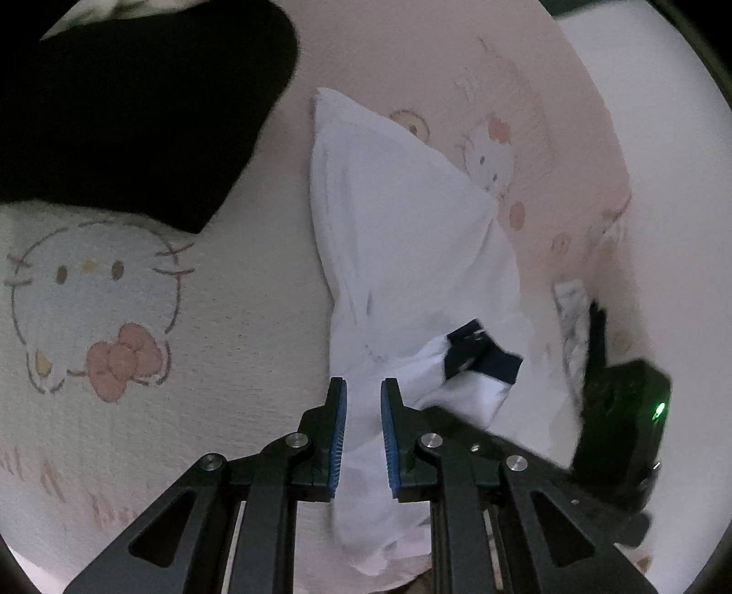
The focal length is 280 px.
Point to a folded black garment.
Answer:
(137, 105)

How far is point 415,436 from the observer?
82 millimetres

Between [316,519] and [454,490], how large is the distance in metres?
0.159

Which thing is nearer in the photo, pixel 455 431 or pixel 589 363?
pixel 455 431

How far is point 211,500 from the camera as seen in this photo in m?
0.051

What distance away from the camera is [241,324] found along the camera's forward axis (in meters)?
0.184

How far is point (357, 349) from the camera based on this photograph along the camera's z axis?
210mm

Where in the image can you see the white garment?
(403, 219)

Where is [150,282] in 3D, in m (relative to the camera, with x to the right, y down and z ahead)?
(-0.146, -0.018, 0.152)

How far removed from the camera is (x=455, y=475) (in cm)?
6.0

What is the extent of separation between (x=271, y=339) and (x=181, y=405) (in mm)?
80

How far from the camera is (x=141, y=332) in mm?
139

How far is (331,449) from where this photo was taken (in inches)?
3.06

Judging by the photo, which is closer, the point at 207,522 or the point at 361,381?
the point at 207,522

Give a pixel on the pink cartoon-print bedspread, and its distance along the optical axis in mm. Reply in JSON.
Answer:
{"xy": [137, 320], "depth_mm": 139}

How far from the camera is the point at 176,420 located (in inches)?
5.36

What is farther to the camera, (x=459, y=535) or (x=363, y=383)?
(x=363, y=383)

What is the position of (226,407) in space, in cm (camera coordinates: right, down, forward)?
(-8.8, 6.4, 15.8)

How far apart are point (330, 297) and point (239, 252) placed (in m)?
0.084

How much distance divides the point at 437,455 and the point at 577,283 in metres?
0.796
